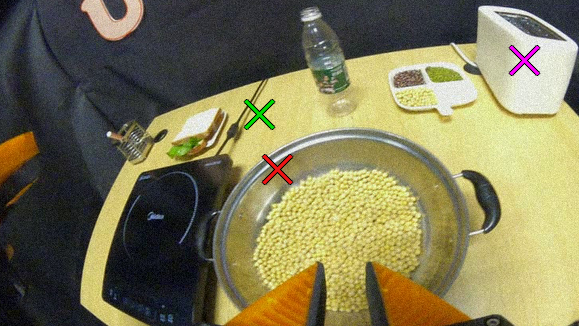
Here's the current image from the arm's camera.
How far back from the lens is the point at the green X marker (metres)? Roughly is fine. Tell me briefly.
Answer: Around 0.57 m.
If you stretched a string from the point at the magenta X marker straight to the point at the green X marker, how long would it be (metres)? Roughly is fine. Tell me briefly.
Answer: Estimated: 0.53 m.
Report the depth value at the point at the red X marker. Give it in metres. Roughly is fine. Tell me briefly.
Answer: Looks like 0.34 m.
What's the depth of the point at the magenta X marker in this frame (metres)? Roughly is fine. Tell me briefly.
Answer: 0.21 m.
